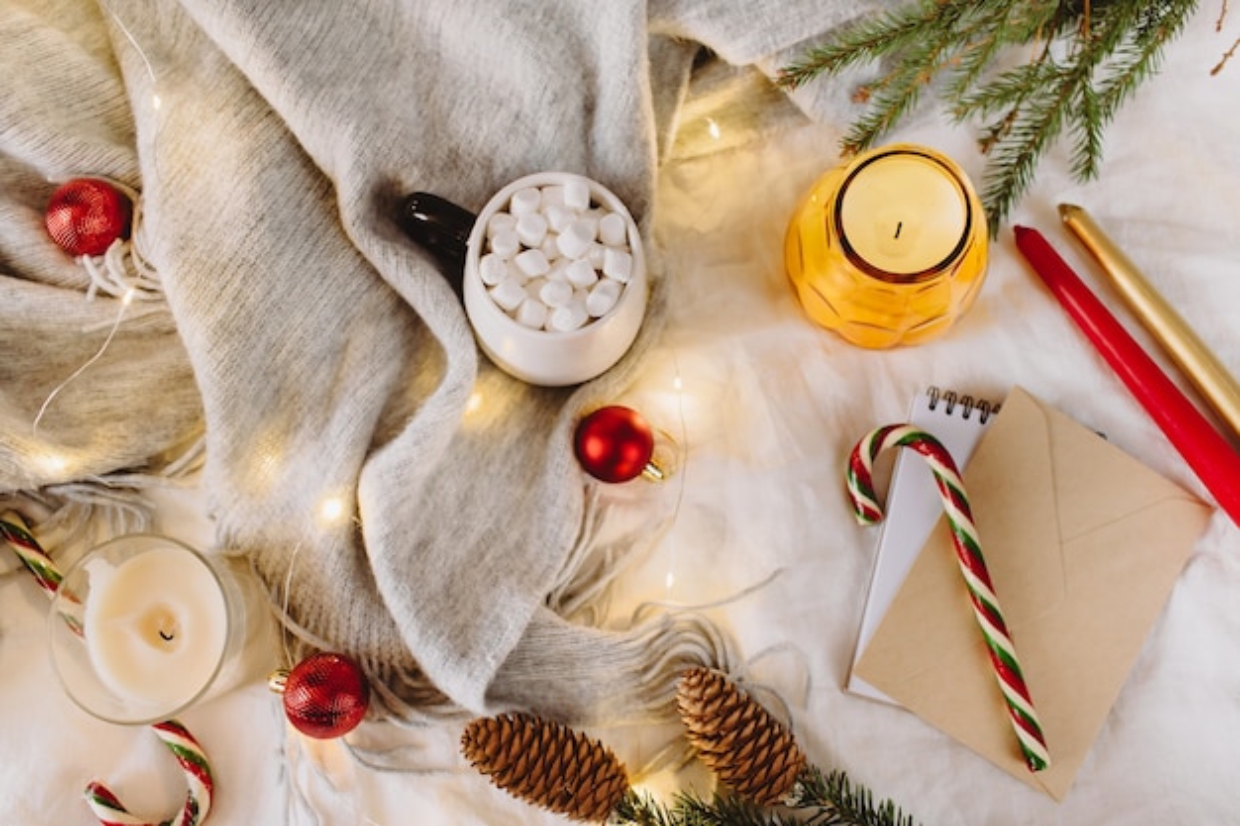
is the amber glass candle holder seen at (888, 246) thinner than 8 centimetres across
Nope.
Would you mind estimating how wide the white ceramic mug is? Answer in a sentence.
That'd be about 9.4 centimetres.
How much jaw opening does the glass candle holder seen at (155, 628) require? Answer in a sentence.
It measures about 8.3 centimetres.
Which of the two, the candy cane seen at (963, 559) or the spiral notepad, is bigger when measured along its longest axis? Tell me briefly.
The candy cane, I'd say.
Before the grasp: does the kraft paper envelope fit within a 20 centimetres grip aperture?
Yep.
